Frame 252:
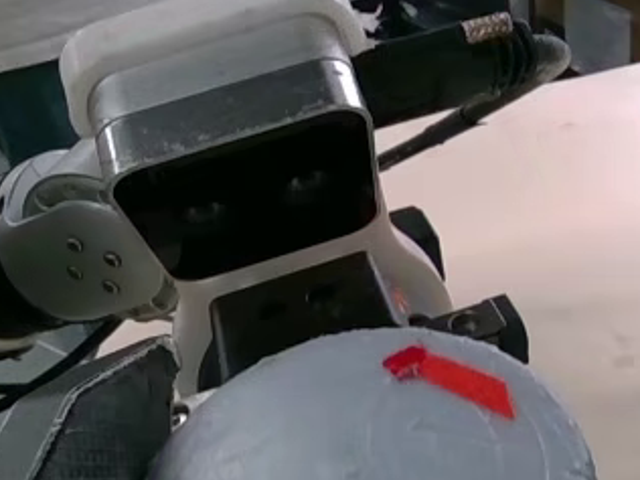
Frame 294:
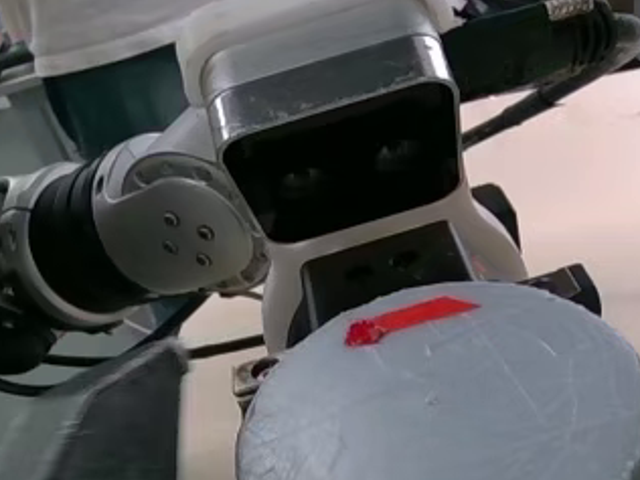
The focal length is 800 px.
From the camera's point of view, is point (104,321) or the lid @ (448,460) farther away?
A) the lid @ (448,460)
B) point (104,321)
B
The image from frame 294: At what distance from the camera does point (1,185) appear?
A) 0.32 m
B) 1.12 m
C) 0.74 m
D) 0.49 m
A
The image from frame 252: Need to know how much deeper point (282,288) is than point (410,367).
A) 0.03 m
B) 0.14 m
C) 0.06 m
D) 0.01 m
C
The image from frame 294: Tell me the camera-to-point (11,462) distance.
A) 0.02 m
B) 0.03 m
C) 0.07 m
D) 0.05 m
C
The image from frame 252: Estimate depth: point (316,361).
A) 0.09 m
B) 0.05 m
A
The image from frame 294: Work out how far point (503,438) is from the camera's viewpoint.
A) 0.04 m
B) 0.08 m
B
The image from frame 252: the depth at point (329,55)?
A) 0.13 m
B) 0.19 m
A
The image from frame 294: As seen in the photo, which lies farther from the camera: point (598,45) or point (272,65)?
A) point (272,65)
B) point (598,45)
B
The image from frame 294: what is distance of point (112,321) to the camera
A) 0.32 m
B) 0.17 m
A
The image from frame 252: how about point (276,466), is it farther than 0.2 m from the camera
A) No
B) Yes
A
